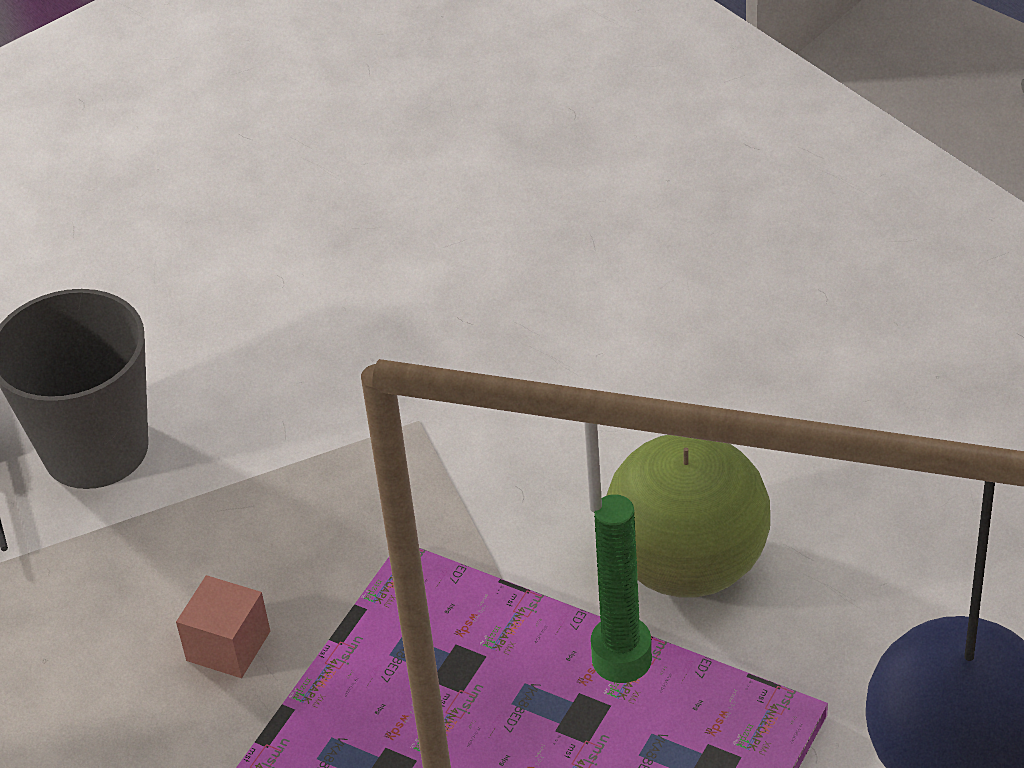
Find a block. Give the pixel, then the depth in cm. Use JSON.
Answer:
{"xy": [223, 626], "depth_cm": 117.9}

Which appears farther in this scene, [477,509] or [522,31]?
[522,31]

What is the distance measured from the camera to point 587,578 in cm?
122.8

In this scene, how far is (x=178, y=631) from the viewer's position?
1.189m

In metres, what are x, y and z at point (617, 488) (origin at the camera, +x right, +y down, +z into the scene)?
(0.052, 0.052, 1.186)

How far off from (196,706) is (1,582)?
14.0cm

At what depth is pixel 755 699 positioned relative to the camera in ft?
3.784

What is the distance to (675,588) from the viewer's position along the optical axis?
1182 millimetres

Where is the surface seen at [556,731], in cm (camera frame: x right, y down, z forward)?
(2.1, 16.7, 114.8)

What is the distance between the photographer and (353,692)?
3.845 feet

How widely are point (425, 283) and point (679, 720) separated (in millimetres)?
352

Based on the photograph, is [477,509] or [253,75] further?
[253,75]

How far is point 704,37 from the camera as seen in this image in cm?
153.1

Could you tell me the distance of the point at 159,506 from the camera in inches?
50.45

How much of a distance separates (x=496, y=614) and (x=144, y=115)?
1.577 feet

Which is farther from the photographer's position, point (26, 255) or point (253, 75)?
point (253, 75)

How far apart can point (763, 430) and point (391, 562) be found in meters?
0.141

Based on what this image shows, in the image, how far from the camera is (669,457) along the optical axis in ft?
3.868
